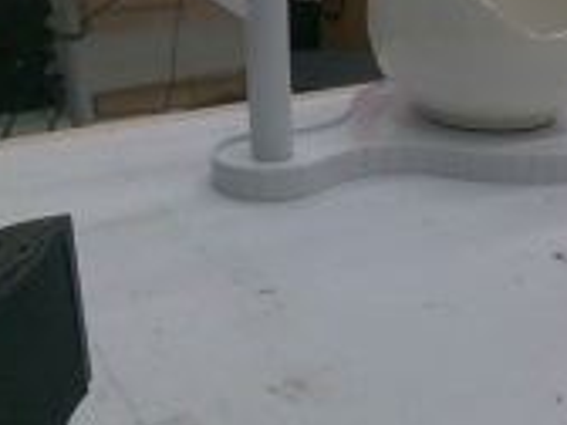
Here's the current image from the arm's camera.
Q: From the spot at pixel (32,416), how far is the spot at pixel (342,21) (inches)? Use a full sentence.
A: The estimated distance from the spot at pixel (342,21) to the spot at pixel (32,416) is 84.4 inches.
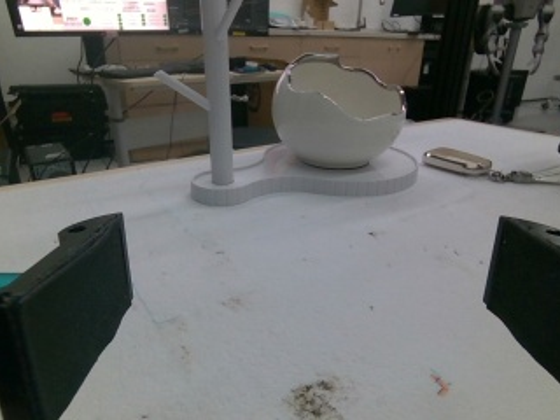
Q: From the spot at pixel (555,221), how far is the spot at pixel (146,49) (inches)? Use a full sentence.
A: The estimated distance from the spot at pixel (146,49) to the spot at pixel (555,221) is 75.9 inches.
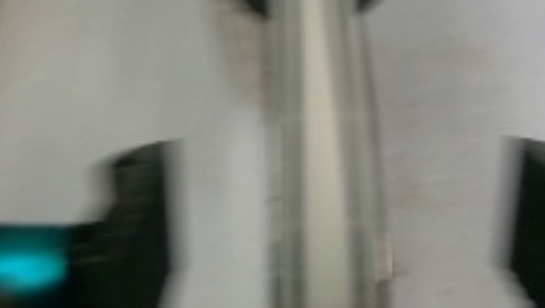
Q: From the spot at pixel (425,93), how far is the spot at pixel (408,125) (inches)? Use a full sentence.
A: The estimated distance from the spot at pixel (408,125) to the spot at pixel (425,93) is 0.7 inches.
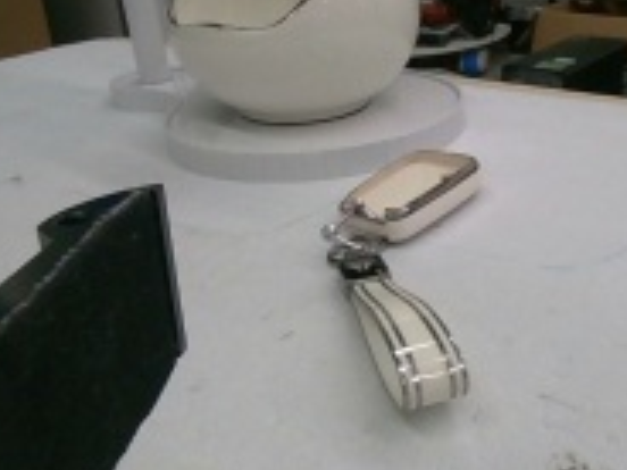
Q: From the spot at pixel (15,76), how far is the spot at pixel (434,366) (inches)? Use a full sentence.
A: The estimated distance from the spot at pixel (434,366) to the spot at pixel (15,76) is 22.0 inches.
